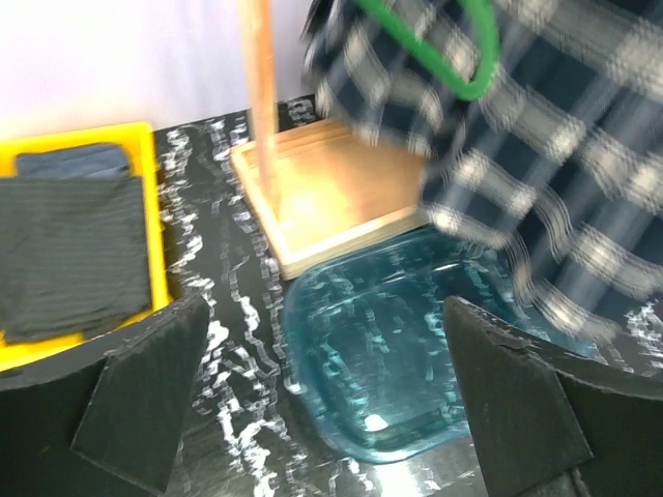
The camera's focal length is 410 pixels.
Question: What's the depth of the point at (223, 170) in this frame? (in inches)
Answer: The camera is 27.5 inches from the point at (223, 170).

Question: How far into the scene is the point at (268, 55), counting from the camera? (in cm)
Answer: Depth: 39.0 centimeters.

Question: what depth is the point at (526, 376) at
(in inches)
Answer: Estimated at 3.6 inches.

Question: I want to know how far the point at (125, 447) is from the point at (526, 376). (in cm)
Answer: Approximately 9.0 centimeters.

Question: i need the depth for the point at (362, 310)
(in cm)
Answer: It's about 59.0 centimeters away.

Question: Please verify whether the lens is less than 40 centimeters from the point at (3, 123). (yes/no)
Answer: no

